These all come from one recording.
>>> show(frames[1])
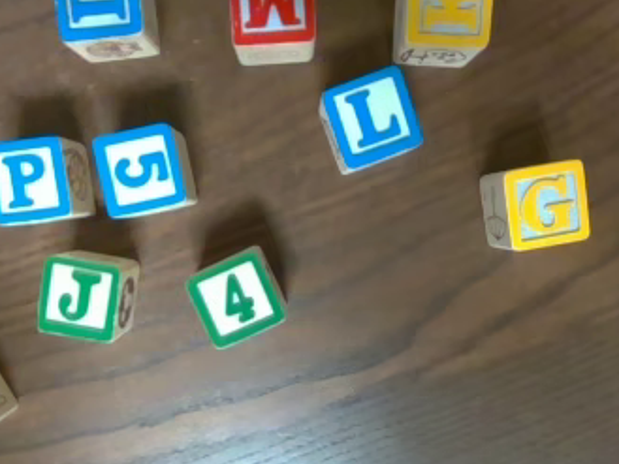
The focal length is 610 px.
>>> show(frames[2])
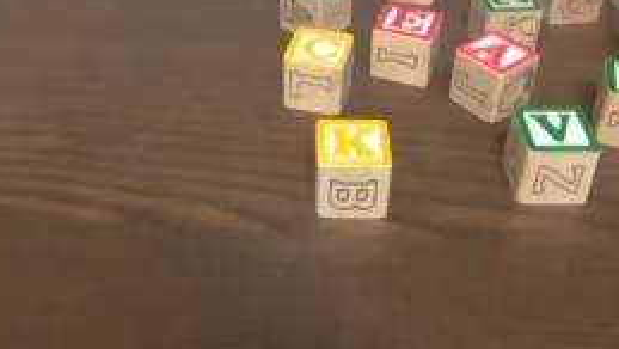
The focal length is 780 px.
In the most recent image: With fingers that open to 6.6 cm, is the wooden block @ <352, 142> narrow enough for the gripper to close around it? yes
